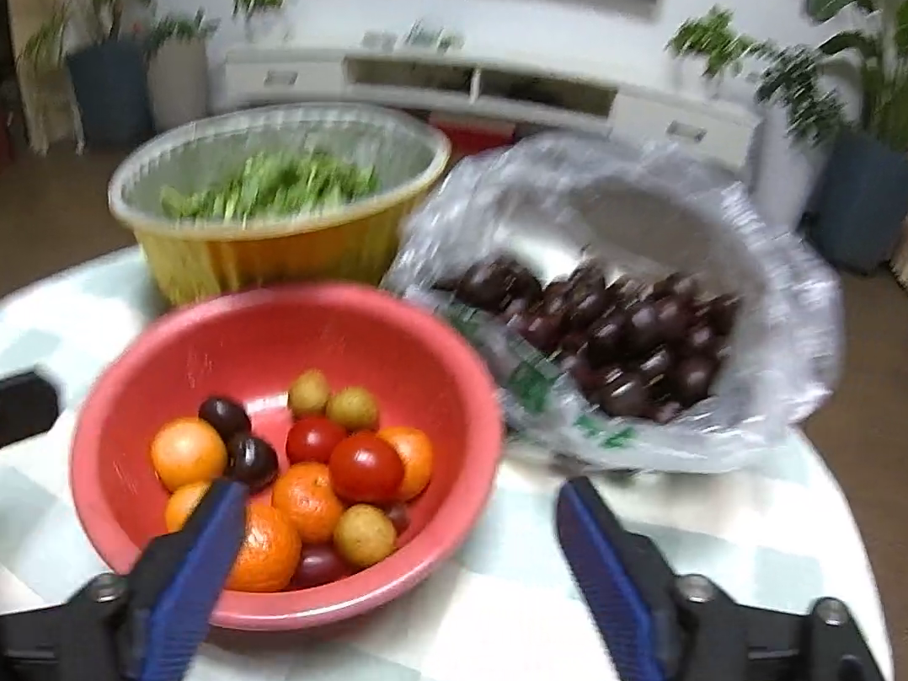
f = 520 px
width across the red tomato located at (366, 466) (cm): 3.2
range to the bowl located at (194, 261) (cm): 28.8
